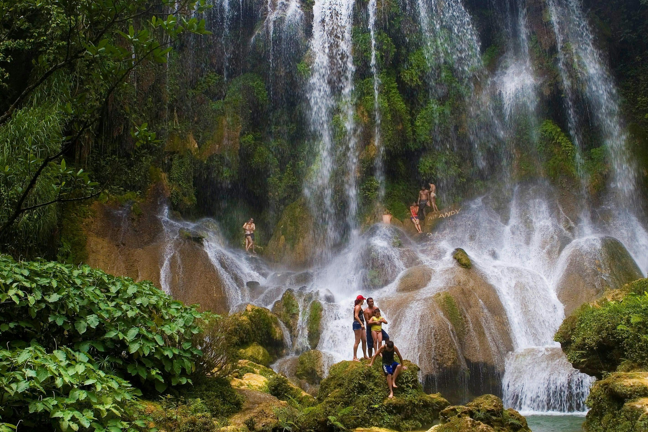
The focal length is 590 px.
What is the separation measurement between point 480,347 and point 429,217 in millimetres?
6898

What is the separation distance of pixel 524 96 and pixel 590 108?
199 centimetres

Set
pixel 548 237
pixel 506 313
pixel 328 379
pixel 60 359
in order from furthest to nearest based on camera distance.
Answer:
pixel 548 237, pixel 506 313, pixel 328 379, pixel 60 359

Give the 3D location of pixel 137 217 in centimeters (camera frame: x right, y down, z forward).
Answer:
(-542, 5, 1675)

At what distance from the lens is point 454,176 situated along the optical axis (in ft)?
64.6

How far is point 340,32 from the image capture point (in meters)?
20.1

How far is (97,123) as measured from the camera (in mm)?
16464

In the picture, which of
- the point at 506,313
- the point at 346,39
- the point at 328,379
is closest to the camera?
the point at 328,379

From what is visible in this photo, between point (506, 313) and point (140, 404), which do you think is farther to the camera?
point (506, 313)

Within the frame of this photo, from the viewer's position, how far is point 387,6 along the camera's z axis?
2026cm

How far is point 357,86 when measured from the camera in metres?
19.9

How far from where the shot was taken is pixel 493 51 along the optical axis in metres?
21.2

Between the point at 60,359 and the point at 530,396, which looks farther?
the point at 530,396

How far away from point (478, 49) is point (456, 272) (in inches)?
391

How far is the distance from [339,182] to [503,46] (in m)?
7.78

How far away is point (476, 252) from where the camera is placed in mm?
17123

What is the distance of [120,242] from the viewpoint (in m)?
15.6

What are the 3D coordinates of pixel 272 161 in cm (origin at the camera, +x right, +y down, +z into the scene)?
(-177, -186, 1989)

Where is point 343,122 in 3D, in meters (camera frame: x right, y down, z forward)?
(0.63, -3.07, 19.45)

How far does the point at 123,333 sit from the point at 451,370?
826cm

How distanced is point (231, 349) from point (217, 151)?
35.2 ft

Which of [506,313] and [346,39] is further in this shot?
[346,39]

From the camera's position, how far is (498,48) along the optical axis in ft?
69.4
